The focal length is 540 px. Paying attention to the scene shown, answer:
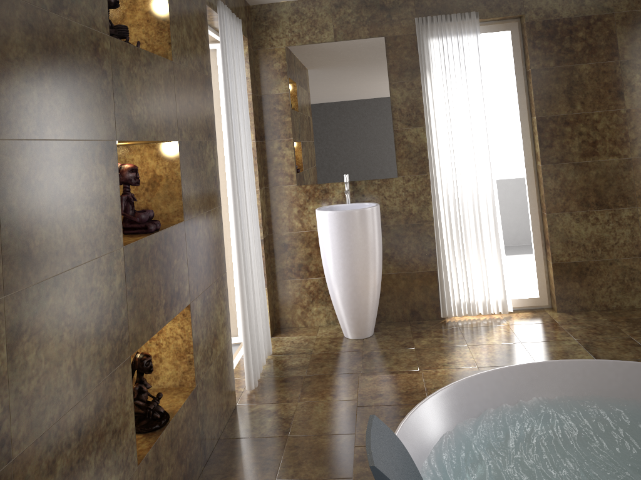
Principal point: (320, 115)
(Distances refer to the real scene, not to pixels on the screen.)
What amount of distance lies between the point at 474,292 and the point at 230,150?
2.13 meters

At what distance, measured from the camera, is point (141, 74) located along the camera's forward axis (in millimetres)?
2077

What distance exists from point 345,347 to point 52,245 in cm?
264

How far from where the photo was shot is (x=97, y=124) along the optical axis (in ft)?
5.60

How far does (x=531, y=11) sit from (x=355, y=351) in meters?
2.73

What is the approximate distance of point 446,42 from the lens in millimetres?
4051

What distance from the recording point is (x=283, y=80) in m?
4.19

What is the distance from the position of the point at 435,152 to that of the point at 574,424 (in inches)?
80.7

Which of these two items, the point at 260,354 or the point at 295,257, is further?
the point at 295,257

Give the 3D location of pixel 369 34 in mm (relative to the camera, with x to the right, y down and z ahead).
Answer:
(372, -627, 4147)

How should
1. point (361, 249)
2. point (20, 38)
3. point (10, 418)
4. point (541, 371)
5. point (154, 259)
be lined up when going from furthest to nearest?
1. point (361, 249)
2. point (541, 371)
3. point (154, 259)
4. point (20, 38)
5. point (10, 418)

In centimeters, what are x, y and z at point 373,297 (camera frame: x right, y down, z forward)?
(36, 125, 371)

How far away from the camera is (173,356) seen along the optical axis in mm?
2360

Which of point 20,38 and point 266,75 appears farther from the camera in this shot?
point 266,75

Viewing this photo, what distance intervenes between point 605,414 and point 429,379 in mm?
789

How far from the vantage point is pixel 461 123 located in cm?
405

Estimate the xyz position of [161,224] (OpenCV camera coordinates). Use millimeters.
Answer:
(-681, 468, 2322)

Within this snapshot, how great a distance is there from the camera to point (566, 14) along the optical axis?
401cm

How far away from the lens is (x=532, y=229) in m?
4.06

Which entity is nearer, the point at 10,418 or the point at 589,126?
the point at 10,418

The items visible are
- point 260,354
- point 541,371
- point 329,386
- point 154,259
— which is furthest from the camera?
point 260,354

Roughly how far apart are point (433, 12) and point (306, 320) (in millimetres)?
2522

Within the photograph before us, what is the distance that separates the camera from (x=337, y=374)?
320cm
